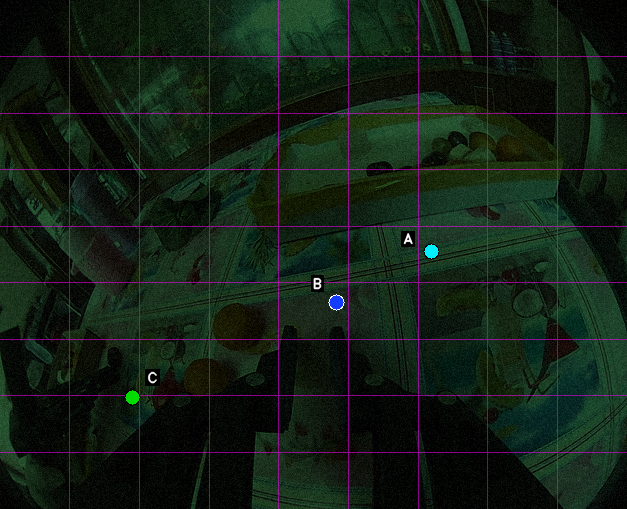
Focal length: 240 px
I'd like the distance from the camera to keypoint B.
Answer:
0.161 metres.
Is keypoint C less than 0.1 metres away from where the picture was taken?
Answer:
No.
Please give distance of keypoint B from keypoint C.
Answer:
0.230 metres.
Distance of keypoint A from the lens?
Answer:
0.157 metres.
